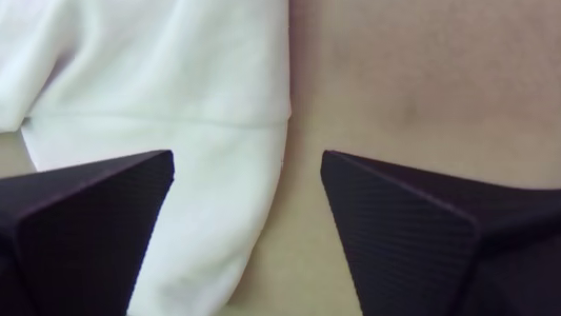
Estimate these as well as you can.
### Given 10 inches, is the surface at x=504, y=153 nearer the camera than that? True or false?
true

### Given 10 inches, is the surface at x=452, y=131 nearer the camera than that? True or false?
true

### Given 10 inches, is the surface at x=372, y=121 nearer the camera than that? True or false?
true

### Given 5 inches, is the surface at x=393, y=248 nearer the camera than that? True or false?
true

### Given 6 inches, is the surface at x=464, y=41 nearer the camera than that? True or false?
true

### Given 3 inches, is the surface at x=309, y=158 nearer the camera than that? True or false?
false

